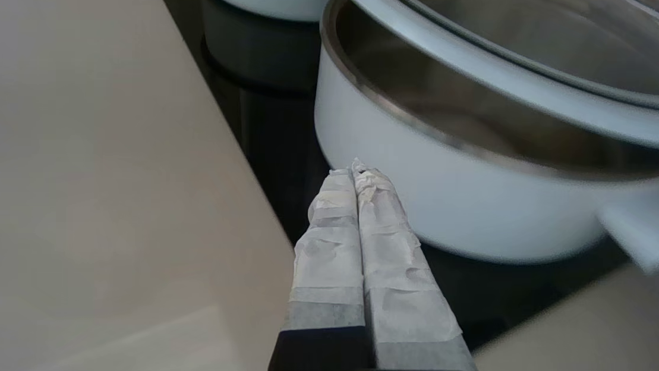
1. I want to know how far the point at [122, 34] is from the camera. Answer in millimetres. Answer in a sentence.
The point at [122, 34] sits 483 millimetres from the camera.
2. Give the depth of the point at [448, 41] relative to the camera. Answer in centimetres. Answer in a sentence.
The point at [448, 41] is at a depth of 26.4 centimetres.
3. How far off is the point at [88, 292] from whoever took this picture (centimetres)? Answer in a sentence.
Seen from the camera, the point at [88, 292] lies at a depth of 24.9 centimetres.
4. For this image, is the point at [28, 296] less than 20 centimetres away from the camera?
No.
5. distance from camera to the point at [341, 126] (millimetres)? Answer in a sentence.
The point at [341, 126] appears at a camera distance of 306 millimetres.
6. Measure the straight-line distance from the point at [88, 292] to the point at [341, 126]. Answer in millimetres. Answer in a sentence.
The segment joining the point at [88, 292] and the point at [341, 126] has a length of 215 millimetres.
